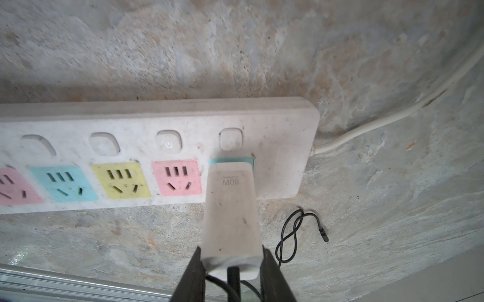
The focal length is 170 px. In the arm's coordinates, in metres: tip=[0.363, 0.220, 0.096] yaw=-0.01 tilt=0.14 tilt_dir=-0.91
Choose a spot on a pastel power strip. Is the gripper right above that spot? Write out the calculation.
Pastel power strip: pixel (96, 154)
Where the gripper would land: (235, 257)
Gap right in the picture ≈ -0.090 m
Gap up in the picture ≈ 0.034 m
Picture right, in the arm's axes = (cos(yaw), sin(yaw)) = (cos(-0.01), sin(-0.01)) = (1.000, -0.010)
Picture up, in the arm's axes = (-sin(yaw), cos(yaw)) = (0.010, 1.000)
Move = gap right × picture right + gap up × picture up = -0.090 × (1.000, -0.010) + 0.034 × (0.010, 1.000) = (-0.090, 0.035) m
Goal = tip + move = (0.363, 0.220) + (-0.090, 0.035) = (0.273, 0.255) m
Length of the move = √((-0.090)² + 0.035²) = 0.097 m
Lined up (within 0.02 m)? 0.097 ≥ 0.02, so no
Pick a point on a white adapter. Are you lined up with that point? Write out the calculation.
White adapter: pixel (231, 235)
Where the gripper would land: (235, 257)
Gap right in the picture ≈ -0.002 m
Gap up in the picture ≈ 0.017 m
Picture right, in the arm's axes = (cos(yaw), sin(yaw)) = (cos(-0.01), sin(-0.01)) = (1.000, -0.010)
Picture up, in the arm's axes = (-sin(yaw), cos(yaw)) = (0.010, 1.000)
Move = gap right × picture right + gap up × picture up = -0.002 × (1.000, -0.010) + 0.017 × (0.010, 1.000) = (-0.002, 0.017) m
Goal = tip + move = (0.363, 0.220) + (-0.002, 0.017) = (0.361, 0.237) m
Length of the move = √((-0.002)² + 0.017²) = 0.017 m
Lined up (within 0.02 m)? 0.017 < 0.02, so yes
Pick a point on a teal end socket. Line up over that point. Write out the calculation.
Teal end socket: pixel (232, 159)
Where the gripper would land: (235, 257)
Gap right in the picture ≈ 0.002 m
Gap up in the picture ≈ 0.026 m
Picture right, in the arm's axes = (cos(yaw), sin(yaw)) = (cos(-0.01), sin(-0.01)) = (1.000, -0.010)
Picture up, in the arm's axes = (-sin(yaw), cos(yaw)) = (0.010, 1.000)
Move = gap right × picture right + gap up × picture up = 0.002 × (1.000, -0.010) + 0.026 × (0.010, 1.000) = (0.002, 0.026) m
Goal = tip + move = (0.363, 0.220) + (0.002, 0.026) = (0.365, 0.246) m
Length of the move = √(0.002² + 0.026²) = 0.026 m
Lined up to begin with (within 0.02 m)? 0.026 ≥ 0.02, so no
